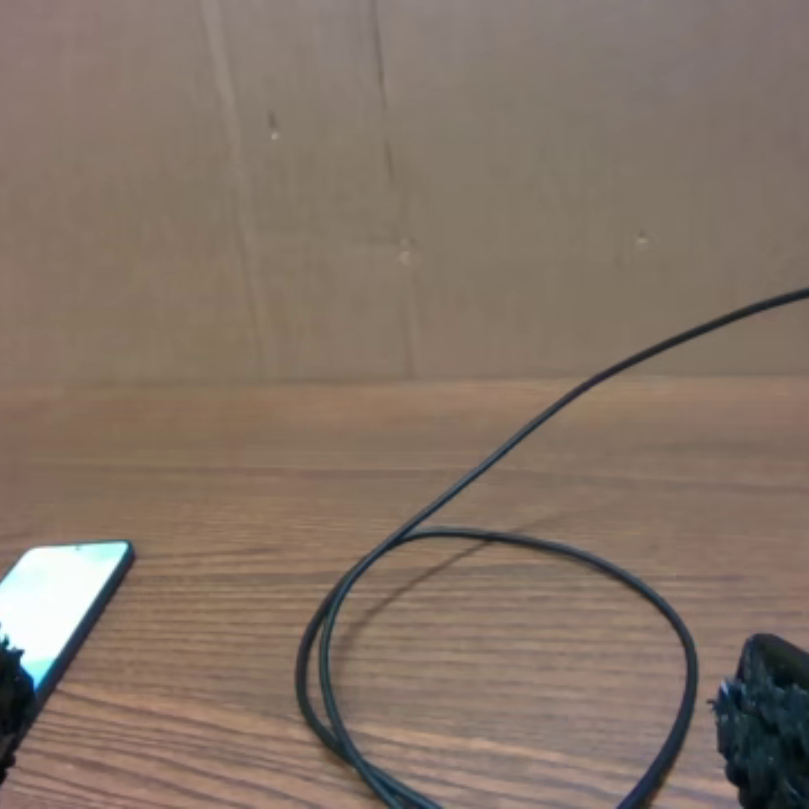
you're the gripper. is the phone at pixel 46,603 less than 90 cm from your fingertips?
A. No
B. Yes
B. Yes
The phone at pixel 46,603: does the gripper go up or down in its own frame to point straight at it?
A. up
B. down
B. down
